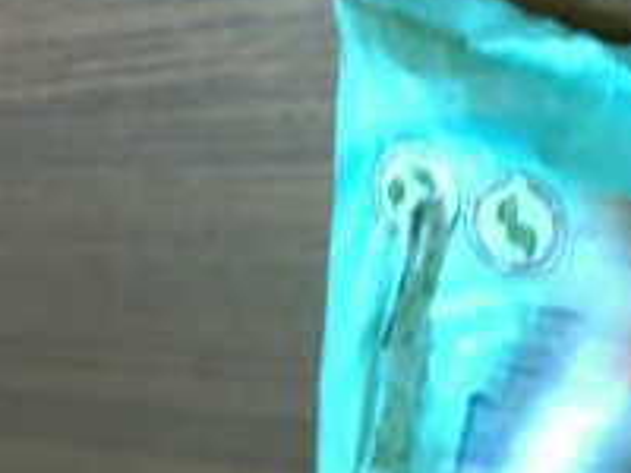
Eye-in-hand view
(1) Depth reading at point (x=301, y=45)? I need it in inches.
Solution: 7.2 inches.
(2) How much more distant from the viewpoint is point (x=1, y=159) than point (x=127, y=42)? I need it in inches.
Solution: 1.2 inches.
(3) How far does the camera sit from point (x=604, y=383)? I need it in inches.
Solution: 3.9 inches.
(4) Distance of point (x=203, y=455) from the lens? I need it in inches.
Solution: 9.0 inches.
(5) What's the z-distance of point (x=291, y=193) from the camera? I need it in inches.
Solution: 7.6 inches.
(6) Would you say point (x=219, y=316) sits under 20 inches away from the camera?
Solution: Yes.
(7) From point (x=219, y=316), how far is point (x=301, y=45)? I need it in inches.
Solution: 2.4 inches.
